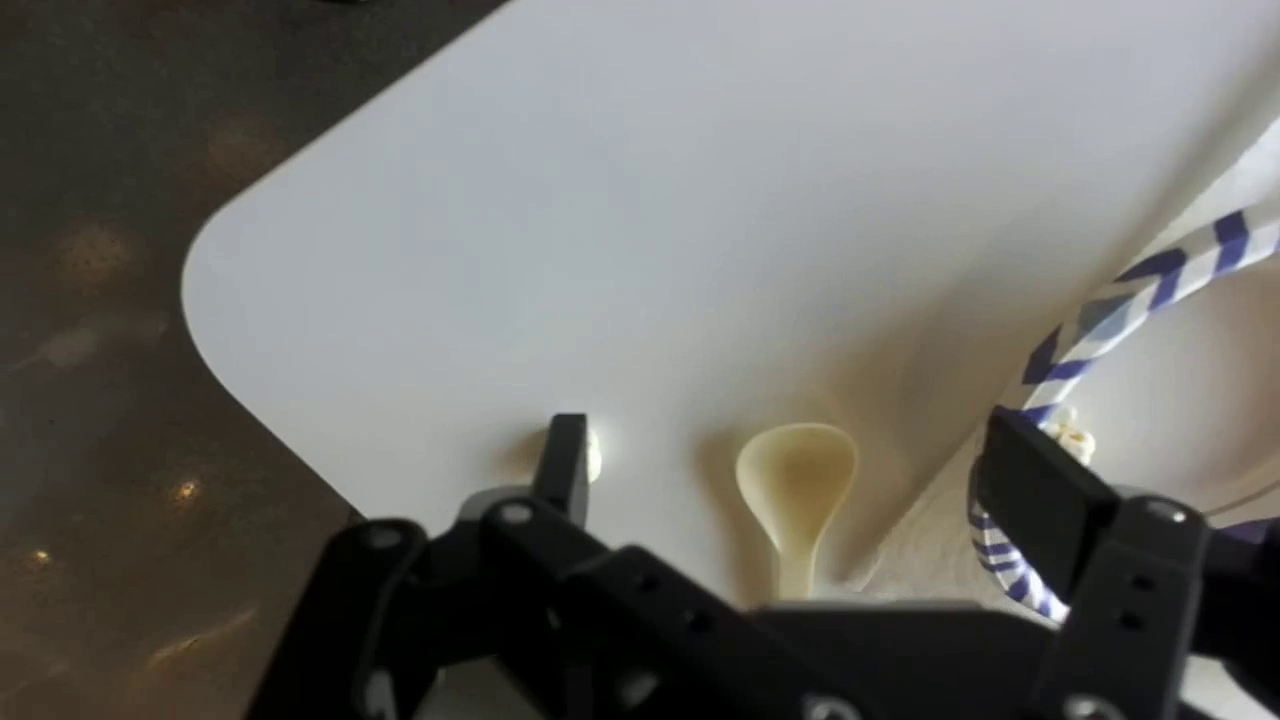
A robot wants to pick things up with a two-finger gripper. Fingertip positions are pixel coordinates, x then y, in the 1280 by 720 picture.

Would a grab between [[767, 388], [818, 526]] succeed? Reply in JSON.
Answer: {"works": false, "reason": "finger_hits_object"}

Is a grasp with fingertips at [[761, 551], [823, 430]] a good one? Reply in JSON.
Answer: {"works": false, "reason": "too_narrow"}

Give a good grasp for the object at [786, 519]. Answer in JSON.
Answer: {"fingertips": [[703, 501], [872, 496]]}

